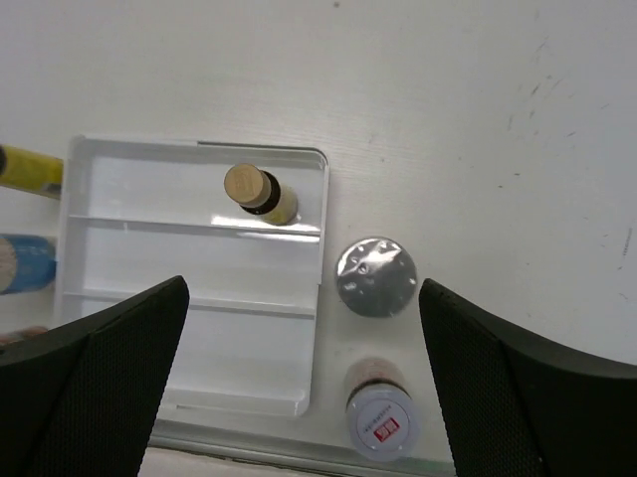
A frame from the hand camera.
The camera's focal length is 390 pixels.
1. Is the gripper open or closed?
The gripper is open, with its two dark fingers spread apart.
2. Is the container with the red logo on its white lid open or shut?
It is shut, with its lid on.
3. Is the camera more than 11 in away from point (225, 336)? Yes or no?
Yes
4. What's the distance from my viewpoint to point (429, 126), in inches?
Somewhere near 16.4 in.
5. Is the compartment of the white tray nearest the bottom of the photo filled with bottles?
No, that compartment is empty.
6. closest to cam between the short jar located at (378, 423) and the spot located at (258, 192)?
The spot located at (258, 192), it seems.
